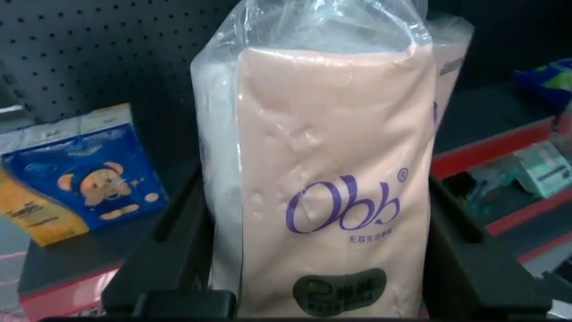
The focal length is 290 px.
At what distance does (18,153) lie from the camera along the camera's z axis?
273mm

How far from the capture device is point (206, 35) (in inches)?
20.38

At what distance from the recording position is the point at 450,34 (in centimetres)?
33.9

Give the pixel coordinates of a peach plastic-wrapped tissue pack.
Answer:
[331,153]
